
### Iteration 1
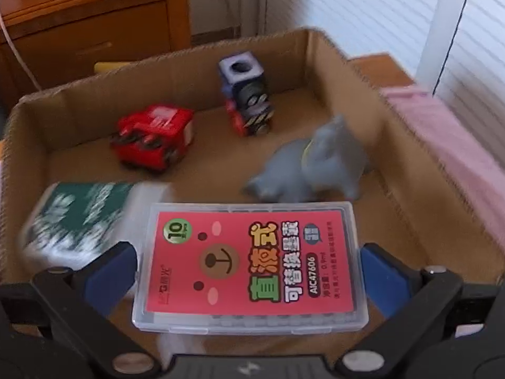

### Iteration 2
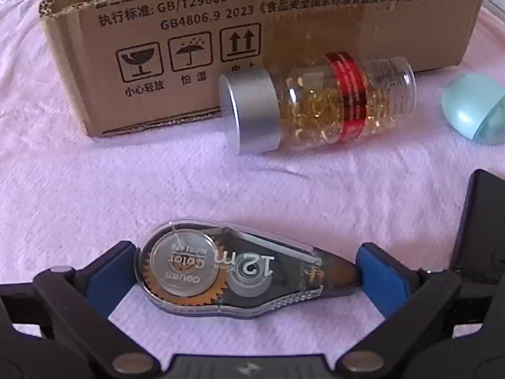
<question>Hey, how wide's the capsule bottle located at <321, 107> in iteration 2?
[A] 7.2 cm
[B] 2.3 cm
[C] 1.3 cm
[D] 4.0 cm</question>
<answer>D</answer>
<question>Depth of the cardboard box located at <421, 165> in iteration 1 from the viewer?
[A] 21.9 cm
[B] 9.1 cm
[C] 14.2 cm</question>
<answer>A</answer>
